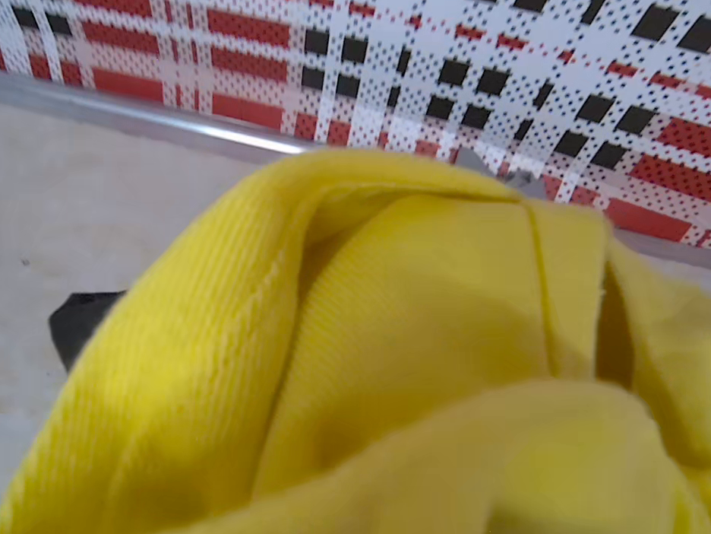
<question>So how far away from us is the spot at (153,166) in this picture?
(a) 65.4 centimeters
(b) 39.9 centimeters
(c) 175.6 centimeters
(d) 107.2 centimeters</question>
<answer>b</answer>
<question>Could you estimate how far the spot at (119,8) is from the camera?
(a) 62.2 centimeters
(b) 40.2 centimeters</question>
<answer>b</answer>
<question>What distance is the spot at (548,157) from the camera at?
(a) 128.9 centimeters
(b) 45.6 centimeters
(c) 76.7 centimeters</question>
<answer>b</answer>
